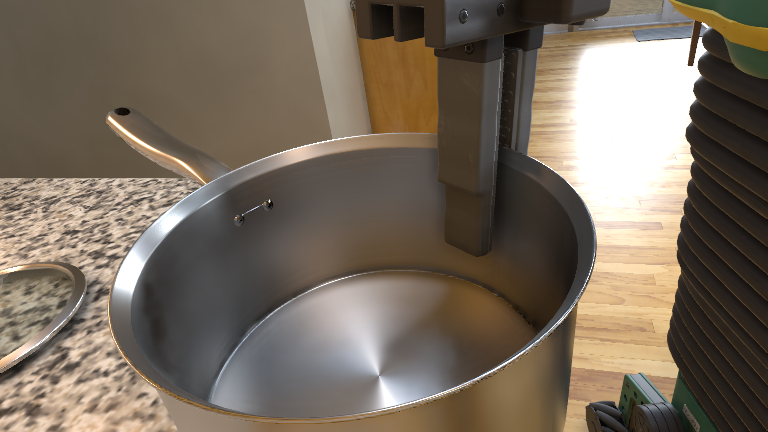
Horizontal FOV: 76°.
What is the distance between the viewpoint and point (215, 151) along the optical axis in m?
2.06

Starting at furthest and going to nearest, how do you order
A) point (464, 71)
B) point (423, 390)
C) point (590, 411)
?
point (590, 411)
point (423, 390)
point (464, 71)

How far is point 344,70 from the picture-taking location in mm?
1977

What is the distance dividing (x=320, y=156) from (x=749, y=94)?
1.994 feet

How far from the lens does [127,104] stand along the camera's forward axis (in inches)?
80.82

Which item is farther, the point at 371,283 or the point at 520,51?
the point at 371,283

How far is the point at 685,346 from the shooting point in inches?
37.33

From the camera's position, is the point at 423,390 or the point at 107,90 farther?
the point at 107,90

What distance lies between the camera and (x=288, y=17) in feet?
5.50

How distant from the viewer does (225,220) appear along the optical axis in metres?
0.25

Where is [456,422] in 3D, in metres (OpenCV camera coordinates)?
(0.019, 0.055, 0.133)

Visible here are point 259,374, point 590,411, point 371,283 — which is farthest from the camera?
point 590,411

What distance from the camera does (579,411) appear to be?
131.0cm

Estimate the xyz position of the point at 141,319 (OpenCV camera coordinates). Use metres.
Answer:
(-0.089, 0.038, 0.183)

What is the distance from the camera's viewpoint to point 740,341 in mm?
767

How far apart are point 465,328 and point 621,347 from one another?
1420mm

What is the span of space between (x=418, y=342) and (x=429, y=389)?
0.098ft

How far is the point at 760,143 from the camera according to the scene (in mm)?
619

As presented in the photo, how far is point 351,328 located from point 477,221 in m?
0.09

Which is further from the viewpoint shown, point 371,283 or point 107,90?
point 107,90

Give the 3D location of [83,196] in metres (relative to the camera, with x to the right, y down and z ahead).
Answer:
(-0.405, -0.026, 0.668)

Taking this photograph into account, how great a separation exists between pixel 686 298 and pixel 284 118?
1449 mm

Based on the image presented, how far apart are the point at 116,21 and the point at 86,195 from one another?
1.51m
